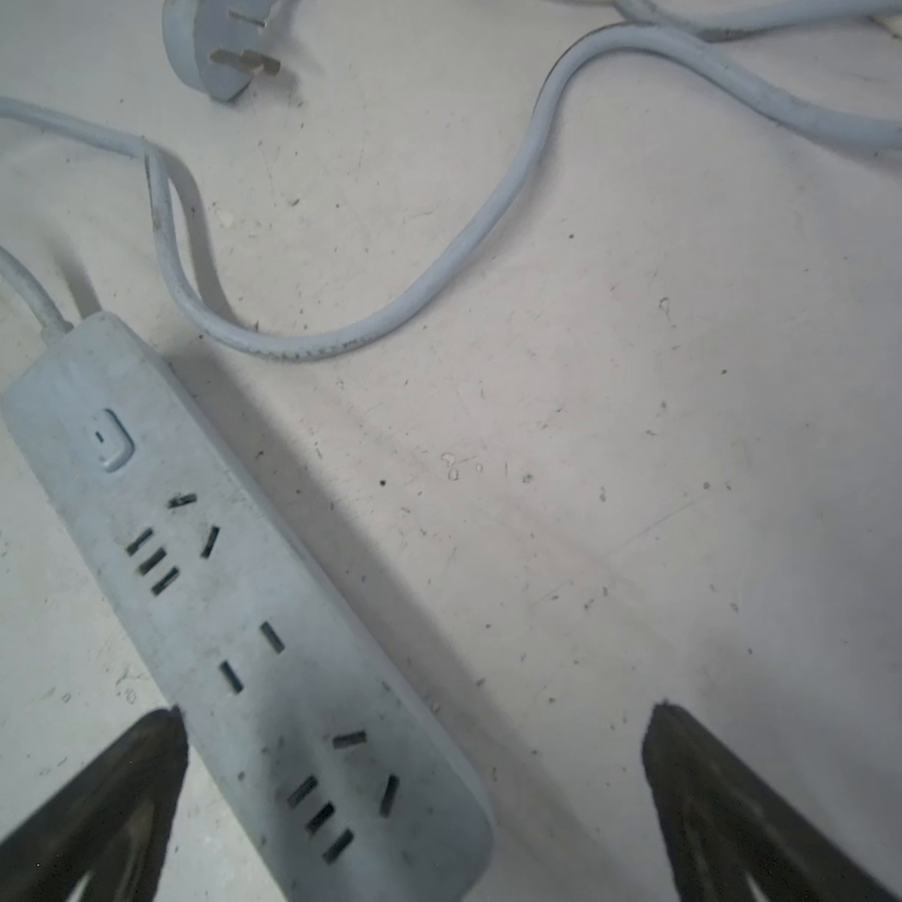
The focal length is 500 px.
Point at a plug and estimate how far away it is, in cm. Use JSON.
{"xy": [207, 58], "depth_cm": 19.2}
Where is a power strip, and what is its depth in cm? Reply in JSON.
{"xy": [352, 787], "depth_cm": 11.4}
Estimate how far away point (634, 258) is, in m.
0.17
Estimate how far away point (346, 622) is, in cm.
12.5
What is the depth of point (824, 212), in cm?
16.7
